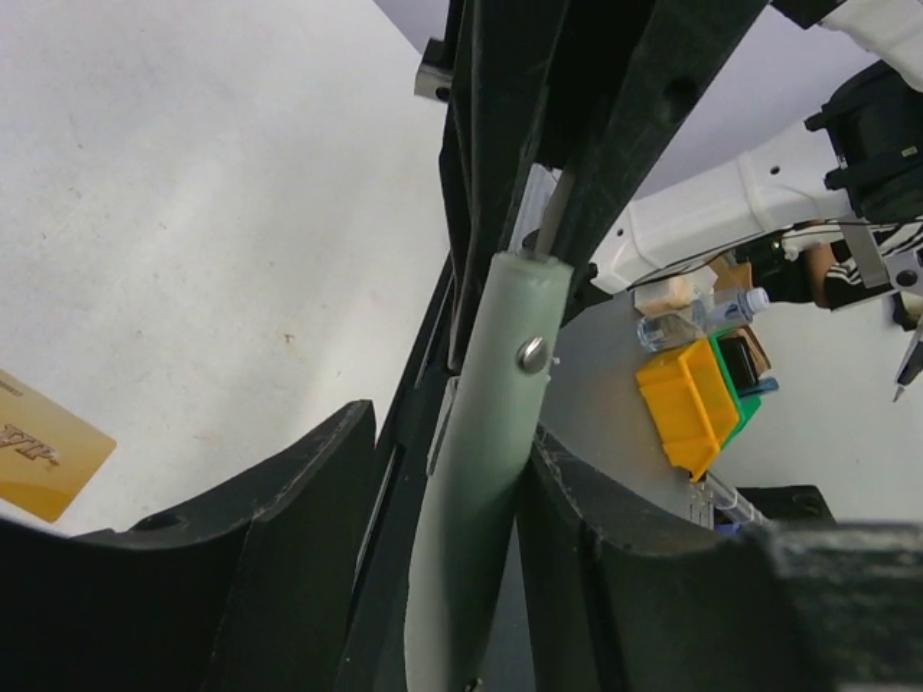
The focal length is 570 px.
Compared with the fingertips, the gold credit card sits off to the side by 22.2 cm left.
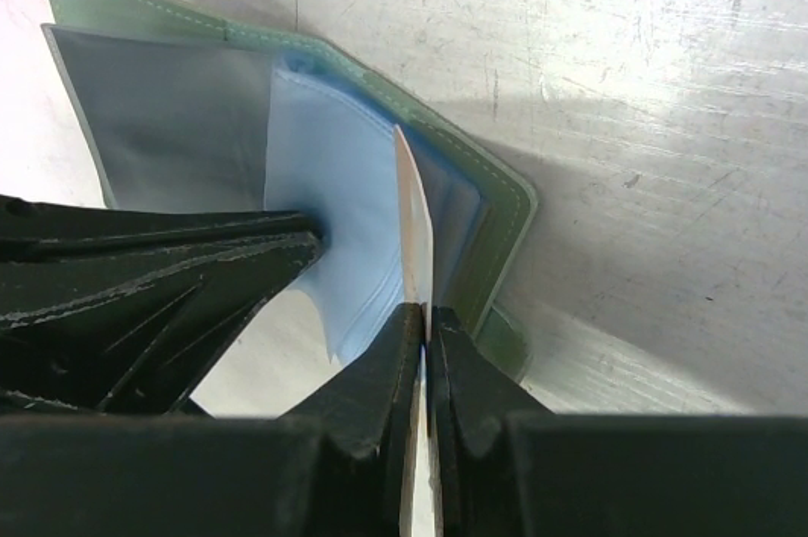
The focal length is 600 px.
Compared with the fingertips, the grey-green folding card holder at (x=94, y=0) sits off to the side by 9.4 cm left.
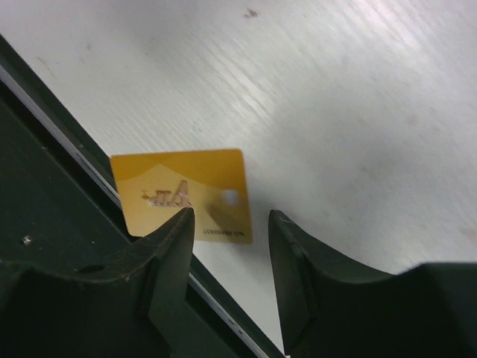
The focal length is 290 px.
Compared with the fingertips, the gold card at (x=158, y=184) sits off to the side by 4.3 cm left.
